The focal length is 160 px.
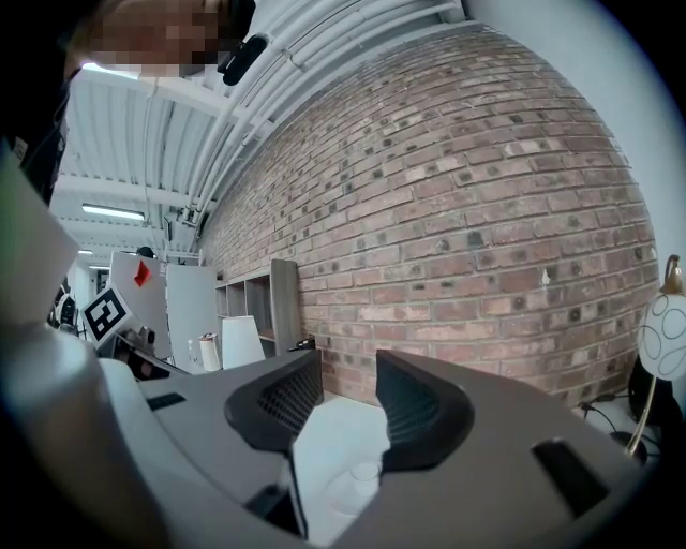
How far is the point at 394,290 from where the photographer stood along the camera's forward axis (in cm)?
47.2

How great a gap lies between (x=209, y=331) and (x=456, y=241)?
1.925m

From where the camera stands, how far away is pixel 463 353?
13.77 inches

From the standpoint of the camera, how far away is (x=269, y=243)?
2.934 feet

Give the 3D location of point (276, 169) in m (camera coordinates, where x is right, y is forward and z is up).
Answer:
(-0.483, 0.932, 0.687)

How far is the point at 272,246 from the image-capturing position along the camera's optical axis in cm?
87.0

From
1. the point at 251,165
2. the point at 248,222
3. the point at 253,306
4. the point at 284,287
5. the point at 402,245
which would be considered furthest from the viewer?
the point at 251,165

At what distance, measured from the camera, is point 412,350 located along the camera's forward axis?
43.0 cm

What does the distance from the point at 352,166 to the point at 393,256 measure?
0.406 meters

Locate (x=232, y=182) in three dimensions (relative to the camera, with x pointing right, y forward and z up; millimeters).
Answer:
(-1419, 1592, 1096)

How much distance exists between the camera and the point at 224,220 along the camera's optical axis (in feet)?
5.167

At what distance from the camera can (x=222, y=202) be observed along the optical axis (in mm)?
1771

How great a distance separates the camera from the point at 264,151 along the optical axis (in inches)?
43.69

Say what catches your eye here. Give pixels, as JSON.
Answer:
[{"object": "cup", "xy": [364, 472]}]

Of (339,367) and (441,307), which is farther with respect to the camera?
(339,367)

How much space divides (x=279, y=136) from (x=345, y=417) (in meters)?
1.713

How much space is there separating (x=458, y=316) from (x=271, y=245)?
928 mm

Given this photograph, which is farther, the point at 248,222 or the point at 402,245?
the point at 248,222
